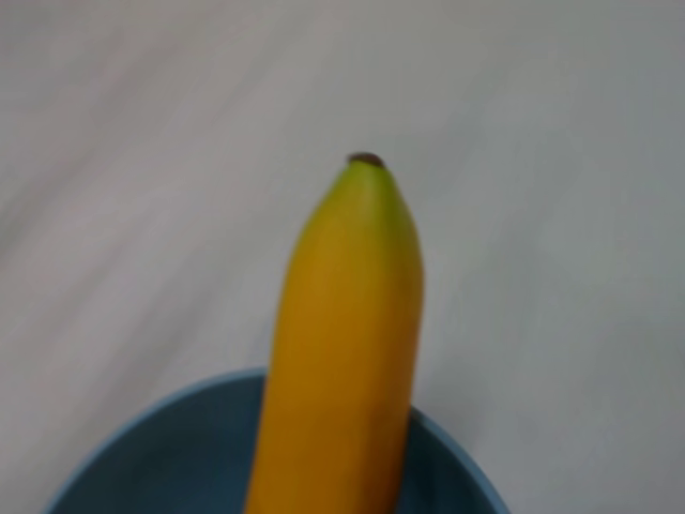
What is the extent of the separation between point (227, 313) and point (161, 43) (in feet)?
0.723

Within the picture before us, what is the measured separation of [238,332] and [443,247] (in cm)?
9.7

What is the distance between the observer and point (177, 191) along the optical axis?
0.334m

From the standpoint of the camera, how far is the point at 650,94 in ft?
1.009

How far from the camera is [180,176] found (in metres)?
0.340

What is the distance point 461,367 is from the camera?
0.253 meters

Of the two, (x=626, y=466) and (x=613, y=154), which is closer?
(x=626, y=466)

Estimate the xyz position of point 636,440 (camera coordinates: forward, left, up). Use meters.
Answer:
(0.224, -0.098, -0.062)

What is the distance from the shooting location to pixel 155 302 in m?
0.296

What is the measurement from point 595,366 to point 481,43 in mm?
193

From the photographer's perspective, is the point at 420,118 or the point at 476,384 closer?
the point at 476,384

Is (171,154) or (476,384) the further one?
(171,154)

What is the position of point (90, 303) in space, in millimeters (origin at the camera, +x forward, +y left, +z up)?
(304, 121, -21)

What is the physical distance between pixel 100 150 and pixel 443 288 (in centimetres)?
21.5

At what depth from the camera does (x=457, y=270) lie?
0.280m

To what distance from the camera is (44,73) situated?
1.395 feet

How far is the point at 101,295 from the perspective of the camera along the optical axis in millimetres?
305
